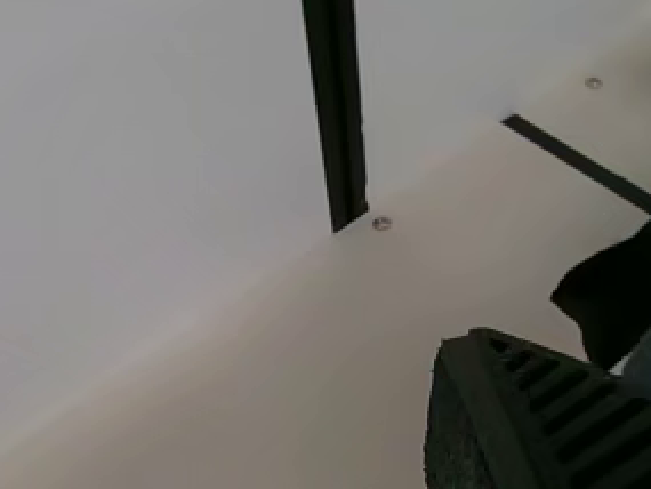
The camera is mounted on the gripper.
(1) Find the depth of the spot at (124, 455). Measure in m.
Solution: 0.633 meters
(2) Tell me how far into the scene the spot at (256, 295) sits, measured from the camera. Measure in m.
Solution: 0.719 meters
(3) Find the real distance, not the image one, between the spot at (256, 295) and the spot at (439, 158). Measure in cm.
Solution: 20.7 centimeters
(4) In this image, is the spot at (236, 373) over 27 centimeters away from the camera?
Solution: Yes
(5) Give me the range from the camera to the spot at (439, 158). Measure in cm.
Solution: 79.5 centimeters
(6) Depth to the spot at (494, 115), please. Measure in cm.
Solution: 81.2 centimeters
